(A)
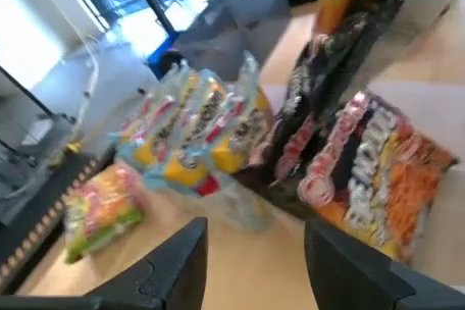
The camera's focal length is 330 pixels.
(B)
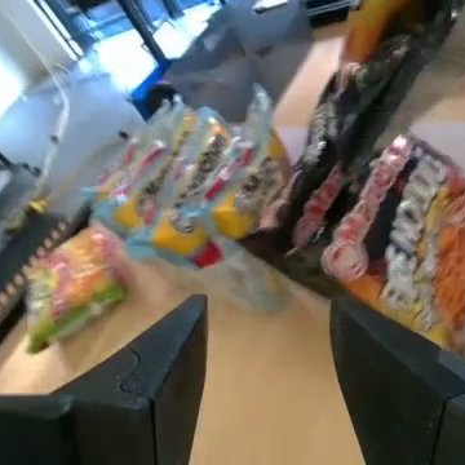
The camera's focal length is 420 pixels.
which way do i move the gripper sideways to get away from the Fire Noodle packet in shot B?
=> Left
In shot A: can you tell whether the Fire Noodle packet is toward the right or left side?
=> Right
